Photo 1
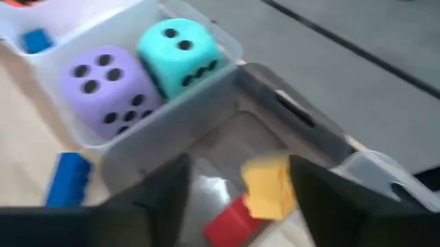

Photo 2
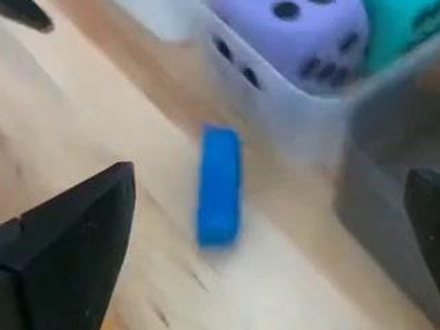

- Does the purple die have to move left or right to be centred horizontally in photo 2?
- Left
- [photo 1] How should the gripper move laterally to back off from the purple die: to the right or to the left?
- Right
